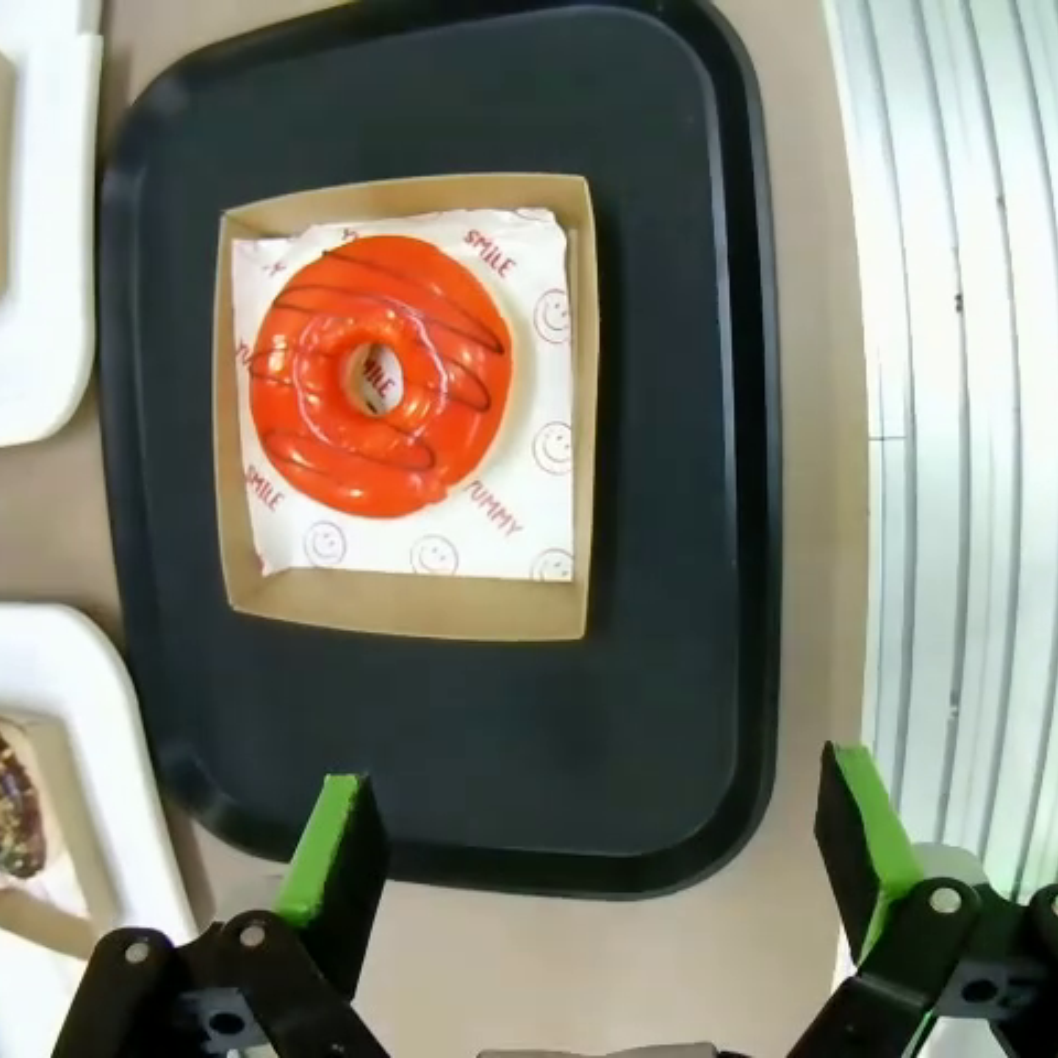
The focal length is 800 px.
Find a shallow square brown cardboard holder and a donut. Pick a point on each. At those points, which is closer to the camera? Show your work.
Shallow square brown cardboard holder: at (395, 605), depth ≈ 28.6 cm
Donut: at (391, 292), depth ≈ 24.0 cm
Comparison: 24.0 < 28.6
Answer: donut
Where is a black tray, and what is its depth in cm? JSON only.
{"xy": [602, 765], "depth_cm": 29.3}
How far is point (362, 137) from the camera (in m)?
0.27
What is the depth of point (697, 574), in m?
0.27
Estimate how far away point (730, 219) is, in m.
0.25
